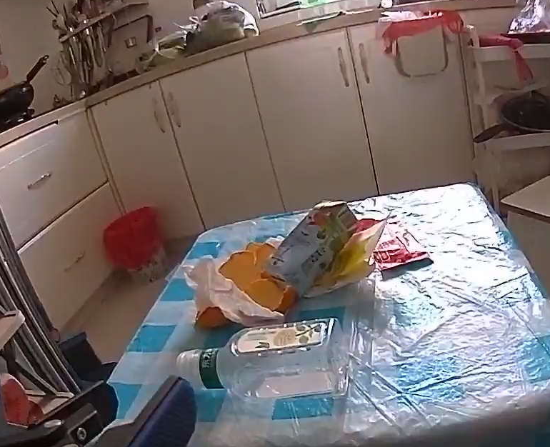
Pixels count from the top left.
In this photo, of the point at 474,109 and the point at 103,260, the more distant one is the point at 103,260.
The point at 355,366 appears at a camera distance of 0.4 m.
The point at 298,79 is at a depth of 1.5 m.
Measured from the camera, the point at 493,133 is 1.2 m away.
